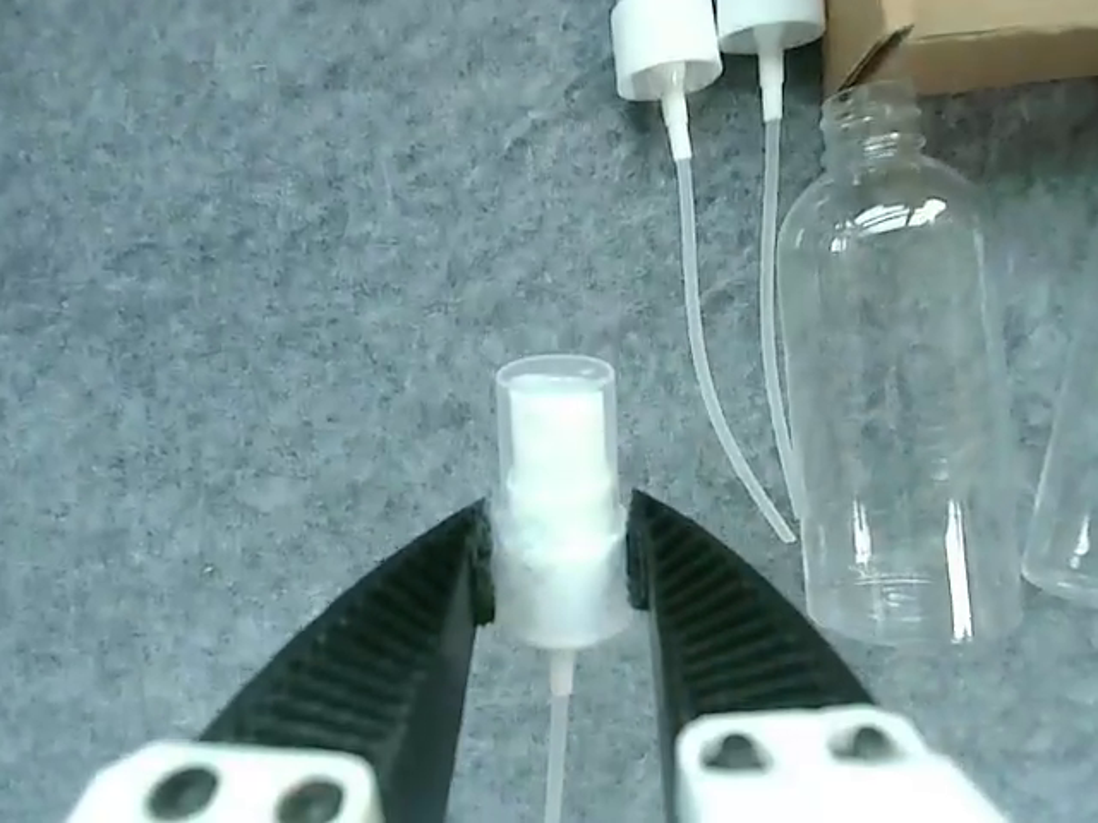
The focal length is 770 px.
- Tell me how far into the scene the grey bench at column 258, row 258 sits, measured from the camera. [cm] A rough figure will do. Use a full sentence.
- The grey bench at column 258, row 258 is at a depth of 19 cm.
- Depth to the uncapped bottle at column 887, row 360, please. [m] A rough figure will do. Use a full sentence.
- In this image, the depth of the uncapped bottle at column 887, row 360 is roughly 0.18 m.
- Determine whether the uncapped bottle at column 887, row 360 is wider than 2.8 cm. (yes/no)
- yes
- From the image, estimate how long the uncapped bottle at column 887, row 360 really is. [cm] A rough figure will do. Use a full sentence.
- The object referred to as the uncapped bottle at column 887, row 360 is roughly 13 cm long.
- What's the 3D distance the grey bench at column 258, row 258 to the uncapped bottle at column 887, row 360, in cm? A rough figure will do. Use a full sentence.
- The real-world distance between the grey bench at column 258, row 258 and the uncapped bottle at column 887, row 360 is approximately 15 cm.
